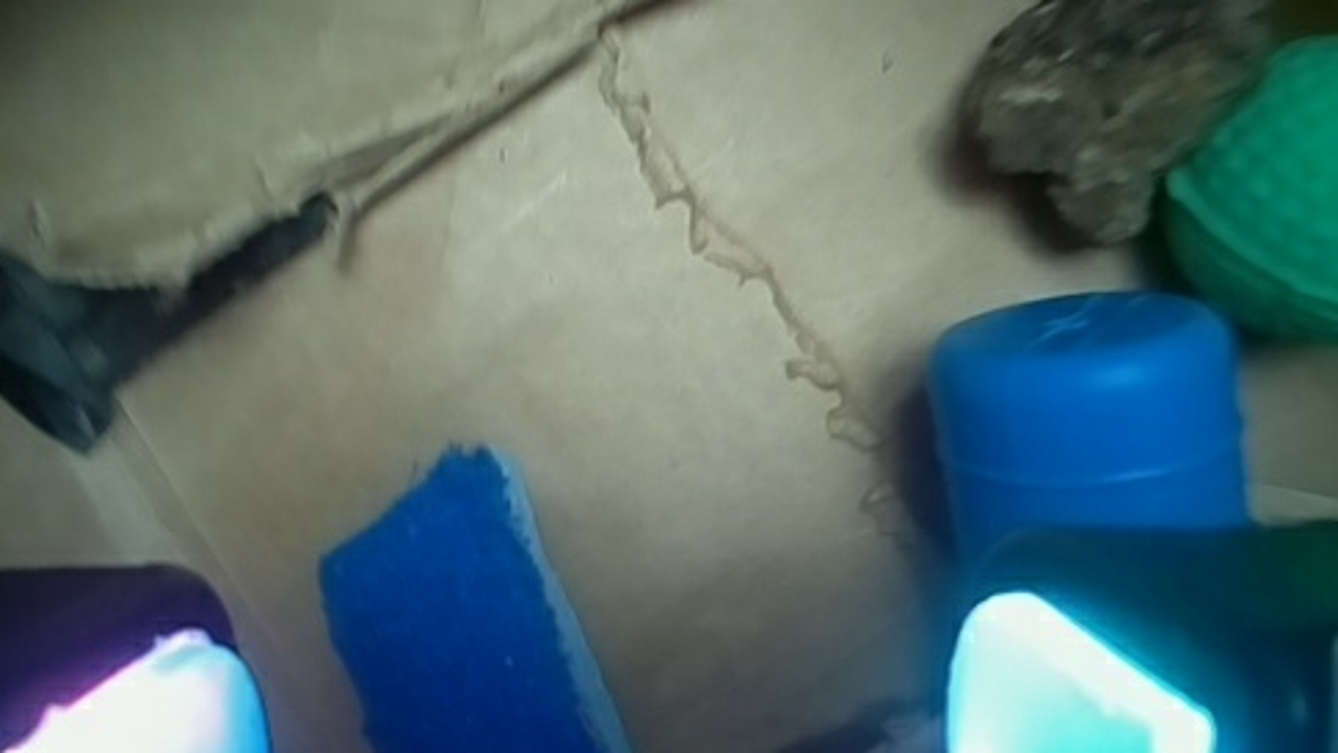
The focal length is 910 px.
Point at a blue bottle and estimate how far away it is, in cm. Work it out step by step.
Position in the image: (1088, 415)
Opposite edges: (932, 442), (1238, 398)
Size in the image = √((1238 − 932)² + (442 − 398)²) = 309 px
Physical size ≈ 3.4 cm
Depth = focal length × physical size / size in the image = 910 × 3.4 / 309 = 10.0 cm
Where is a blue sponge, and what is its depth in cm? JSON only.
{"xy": [497, 704], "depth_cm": 11.2}
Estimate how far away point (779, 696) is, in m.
0.133
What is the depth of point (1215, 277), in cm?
11.7
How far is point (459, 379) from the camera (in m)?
0.139
